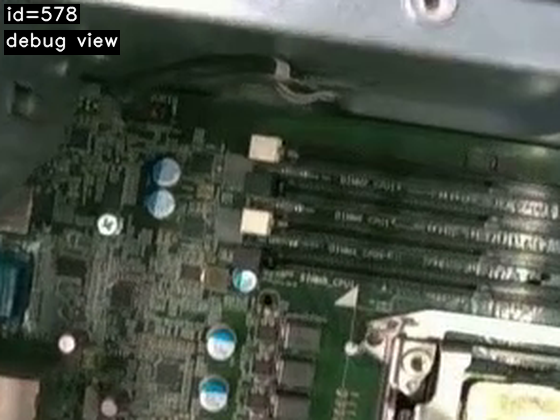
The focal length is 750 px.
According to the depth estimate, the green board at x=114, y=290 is 8.6 inches from the camera.
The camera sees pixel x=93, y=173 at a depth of 8.5 inches.
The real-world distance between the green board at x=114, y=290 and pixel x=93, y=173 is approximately 1.4 inches.
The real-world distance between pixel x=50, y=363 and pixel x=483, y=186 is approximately 5.3 inches.
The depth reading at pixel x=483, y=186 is 8.8 inches.
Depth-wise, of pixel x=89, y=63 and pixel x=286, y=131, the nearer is pixel x=89, y=63.
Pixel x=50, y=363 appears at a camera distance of 8.0 inches.
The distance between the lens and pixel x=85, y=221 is 8.5 inches.
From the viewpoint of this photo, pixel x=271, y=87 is 7.9 inches away.
